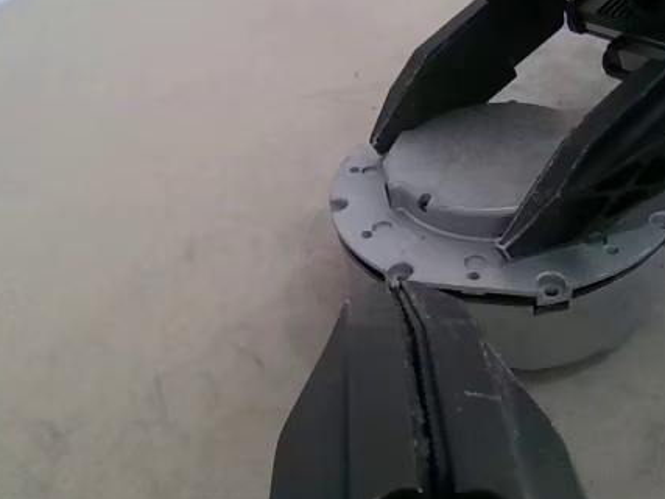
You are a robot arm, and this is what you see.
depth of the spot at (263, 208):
23.1 cm
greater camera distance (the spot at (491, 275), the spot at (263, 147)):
The spot at (263, 147)
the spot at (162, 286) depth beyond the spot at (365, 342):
13.3 cm
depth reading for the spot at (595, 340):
14.2 cm
